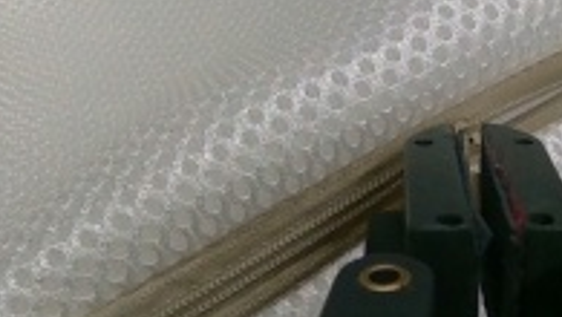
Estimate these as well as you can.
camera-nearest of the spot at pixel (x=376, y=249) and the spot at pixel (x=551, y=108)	spot at pixel (x=376, y=249)
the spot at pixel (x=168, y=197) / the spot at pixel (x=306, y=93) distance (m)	0.027
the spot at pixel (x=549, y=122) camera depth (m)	0.126
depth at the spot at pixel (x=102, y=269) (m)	0.095
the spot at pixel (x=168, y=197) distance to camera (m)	0.095
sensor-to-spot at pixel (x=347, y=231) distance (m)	0.103
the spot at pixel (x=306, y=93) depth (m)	0.103
